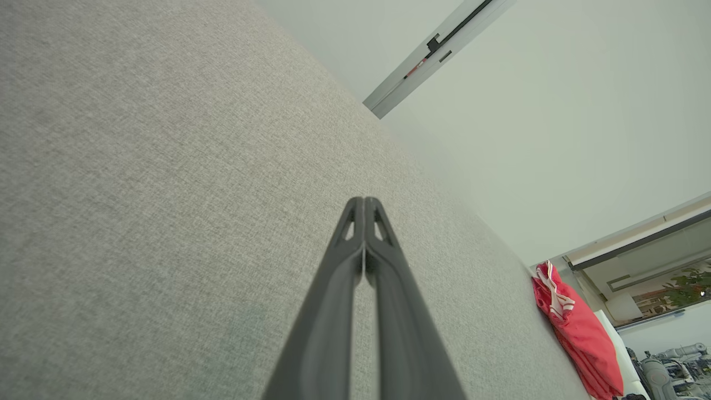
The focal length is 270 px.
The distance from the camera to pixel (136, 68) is 17cm.
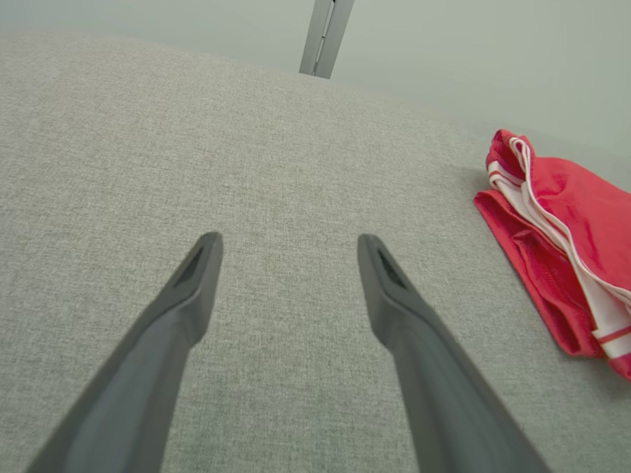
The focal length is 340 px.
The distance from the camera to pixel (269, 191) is 23cm.
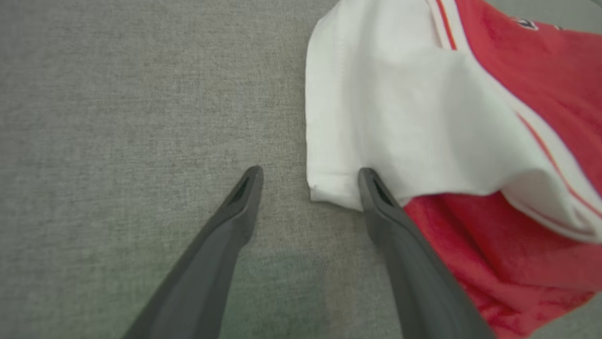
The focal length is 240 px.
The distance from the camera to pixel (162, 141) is 10cm.
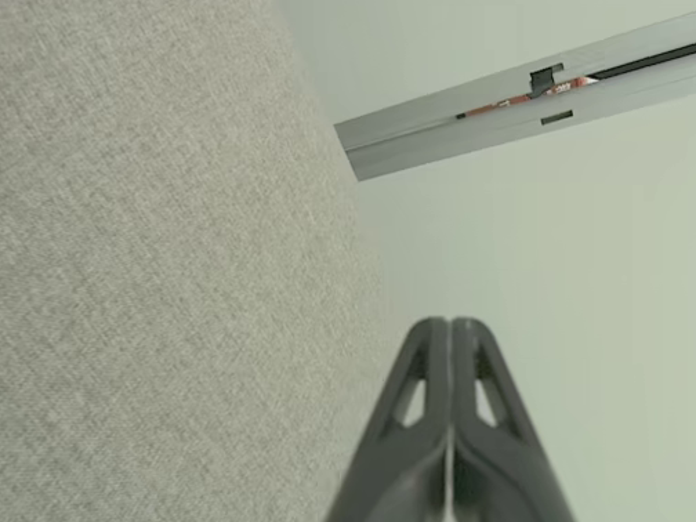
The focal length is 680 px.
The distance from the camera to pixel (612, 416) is 93cm.
